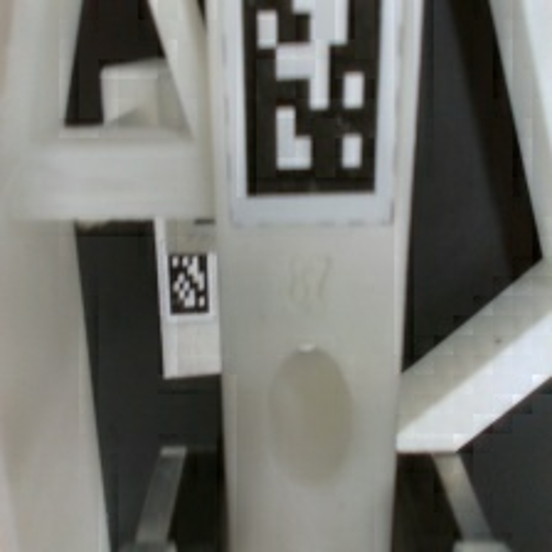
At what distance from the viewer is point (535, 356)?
0.653 feet

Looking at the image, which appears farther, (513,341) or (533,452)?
(533,452)

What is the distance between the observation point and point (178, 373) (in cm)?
21.5

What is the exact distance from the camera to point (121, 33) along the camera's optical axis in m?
0.207

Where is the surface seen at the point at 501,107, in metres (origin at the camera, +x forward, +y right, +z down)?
(0.207, 0.118, -0.049)

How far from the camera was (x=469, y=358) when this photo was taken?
211mm

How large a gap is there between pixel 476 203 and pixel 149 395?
8.01 inches

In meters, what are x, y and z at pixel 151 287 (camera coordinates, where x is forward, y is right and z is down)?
(0.231, -0.076, 0.005)

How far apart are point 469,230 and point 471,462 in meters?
0.087

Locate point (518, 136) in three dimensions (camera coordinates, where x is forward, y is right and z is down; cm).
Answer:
(20.8, 12.7, -4.1)

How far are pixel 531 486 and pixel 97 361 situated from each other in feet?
0.910

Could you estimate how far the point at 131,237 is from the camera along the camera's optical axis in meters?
0.226

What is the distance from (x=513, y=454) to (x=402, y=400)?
0.085m

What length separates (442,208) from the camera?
8.58 inches

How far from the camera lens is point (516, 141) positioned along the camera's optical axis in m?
0.210

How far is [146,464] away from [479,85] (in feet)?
0.765

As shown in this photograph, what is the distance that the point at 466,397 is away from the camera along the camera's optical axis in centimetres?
20.5

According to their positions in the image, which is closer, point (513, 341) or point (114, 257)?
point (513, 341)

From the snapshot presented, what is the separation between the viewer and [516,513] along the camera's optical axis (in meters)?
0.254

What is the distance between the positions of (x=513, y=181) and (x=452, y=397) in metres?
0.076
